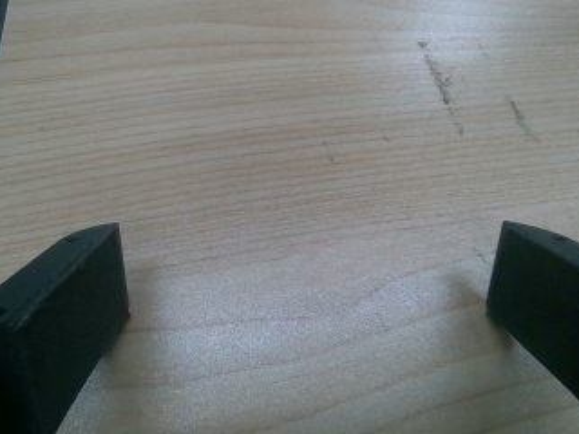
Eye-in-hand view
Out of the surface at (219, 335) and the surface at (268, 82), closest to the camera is the surface at (219, 335).
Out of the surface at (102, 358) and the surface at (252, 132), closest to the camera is the surface at (102, 358).
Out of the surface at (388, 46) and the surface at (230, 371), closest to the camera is the surface at (230, 371).
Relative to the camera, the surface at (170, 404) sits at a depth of 8.7 centimetres.
